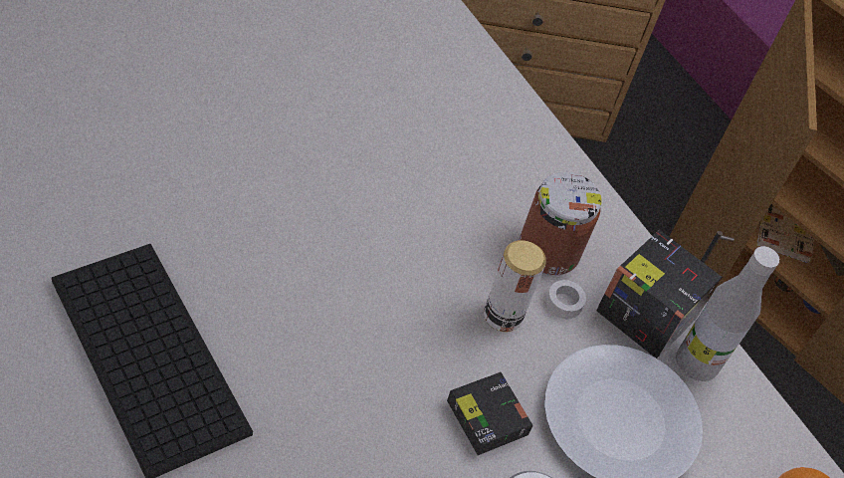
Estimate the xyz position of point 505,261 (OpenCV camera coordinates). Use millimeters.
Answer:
(101, 27, 1365)

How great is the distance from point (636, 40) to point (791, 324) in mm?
755

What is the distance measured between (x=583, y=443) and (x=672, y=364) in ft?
0.611

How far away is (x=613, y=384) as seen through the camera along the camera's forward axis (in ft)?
4.691

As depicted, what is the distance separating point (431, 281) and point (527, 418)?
24.1cm

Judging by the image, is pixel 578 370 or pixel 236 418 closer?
pixel 236 418

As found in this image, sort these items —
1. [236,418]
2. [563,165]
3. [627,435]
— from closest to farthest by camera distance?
[236,418] < [627,435] < [563,165]

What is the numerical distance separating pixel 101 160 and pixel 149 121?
0.319 ft

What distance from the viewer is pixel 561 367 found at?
1418mm

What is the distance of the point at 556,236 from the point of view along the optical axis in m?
1.459

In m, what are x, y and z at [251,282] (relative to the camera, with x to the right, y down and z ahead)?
(-0.220, 0.056, 1.444)

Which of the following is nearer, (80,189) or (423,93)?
(80,189)

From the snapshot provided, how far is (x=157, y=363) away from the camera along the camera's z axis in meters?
1.331

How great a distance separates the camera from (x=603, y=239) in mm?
1583

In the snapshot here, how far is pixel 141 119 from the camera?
158.6 centimetres

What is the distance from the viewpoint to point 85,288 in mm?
1380

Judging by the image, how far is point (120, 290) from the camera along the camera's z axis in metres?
1.386

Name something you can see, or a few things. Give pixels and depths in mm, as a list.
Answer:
- box (489,413): 1349 mm
